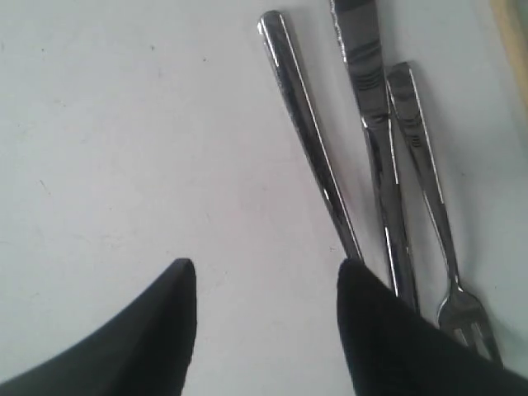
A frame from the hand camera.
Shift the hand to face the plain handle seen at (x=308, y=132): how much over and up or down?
Shift it 0.016m to the right and 0.033m up.
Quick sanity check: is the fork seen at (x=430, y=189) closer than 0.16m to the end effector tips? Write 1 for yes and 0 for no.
1
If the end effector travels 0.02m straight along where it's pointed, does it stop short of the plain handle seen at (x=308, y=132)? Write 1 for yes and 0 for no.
1
